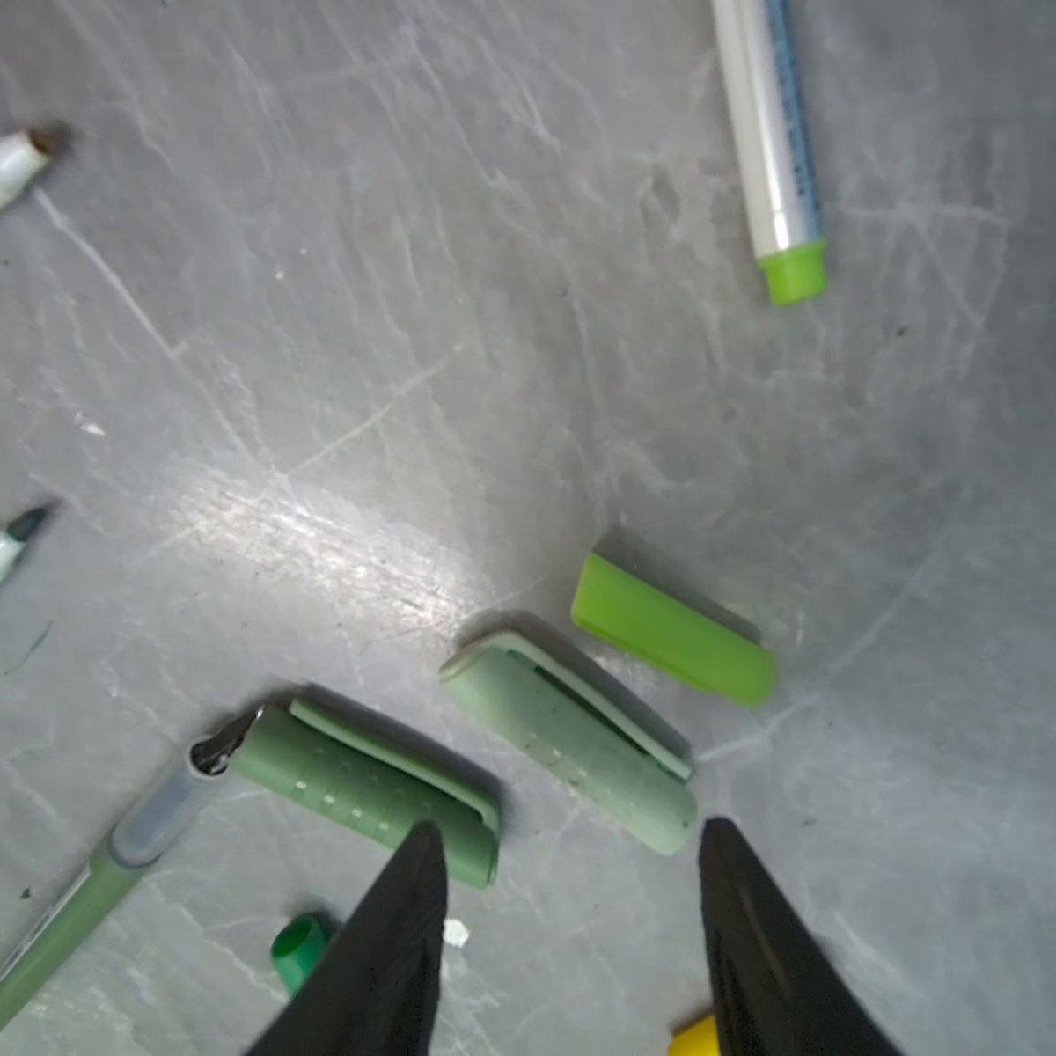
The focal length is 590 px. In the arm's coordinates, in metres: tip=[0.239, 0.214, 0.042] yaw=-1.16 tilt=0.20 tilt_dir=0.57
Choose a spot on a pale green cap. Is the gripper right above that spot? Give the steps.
Pale green cap: pixel (571, 741)
Going straight down, the gripper lands at: (580, 754)
Offset right in the picture ~ -0.002 m
Offset up in the picture ~ 0.001 m
Picture right, in the arm's axes = (cos(yaw), sin(yaw)) = (cos(-1.16), sin(-1.16)) = (0.399, -0.917)
Picture up, in the arm's axes = (-sin(yaw), cos(yaw)) = (0.917, 0.399)
Move = offset right * picture right + offset up * picture up = -0.002 * (0.399, -0.917) + 0.001 * (0.917, 0.399) = (0.000, 0.002) m
Target = tip + move = (0.239, 0.214) + (0.000, 0.002) = (0.239, 0.216) m
Distance to move = sqrt(0.000**2 + 0.002**2) = 0.002 m
Lined up (within 0.02 m)? 0.002 < 0.02, so yes
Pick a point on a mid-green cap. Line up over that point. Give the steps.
Mid-green cap: pixel (370, 786)
Going straight down, the gripper lands at: (580, 754)
Offset right in the picture ~ -0.043 m
Offset up in the picture ~ -0.009 m
Picture right, in the arm's axes = (cos(yaw), sin(yaw)) = (cos(-1.16), sin(-1.16)) = (0.399, -0.917)
Picture up, in the arm's axes = (-sin(yaw), cos(yaw)) = (0.917, 0.399)
Move = offset right * picture right + offset up * picture up = -0.043 * (0.399, -0.917) + (-0.009) * (0.917, 0.399) = (-0.025, 0.036) m
Target = tip + move = (0.239, 0.214) + (-0.025, 0.036) = (0.214, 0.250) m
Distance to move = sqrt((-0.025)**2 + 0.036**2) = 0.044 m
Lined up to begin with (within 0.02 m)? 0.044 >= 0.02, so no
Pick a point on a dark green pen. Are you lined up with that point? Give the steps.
Dark green pen: pixel (49, 933)
Going straight down, the gripper lands at: (580, 754)
Offset right in the picture ~ -0.119 m
Offset up in the picture ~ -0.047 m
Picture right, in the arm's axes = (cos(yaw), sin(yaw)) = (cos(-1.16), sin(-1.16)) = (0.399, -0.917)
Picture up, in the arm's axes = (-sin(yaw), cos(yaw)) = (0.917, 0.399)
Move = offset right * picture right + offset up * picture up = -0.119 * (0.399, -0.917) + (-0.047) * (0.917, 0.399) = (-0.091, 0.090) m
Target = tip + move = (0.239, 0.214) + (-0.091, 0.090) = (0.148, 0.304) m
Distance to move = sqrt((-0.091)**2 + 0.090**2) = 0.128 m
Lined up (within 0.02 m)? 0.128 >= 0.02, so no
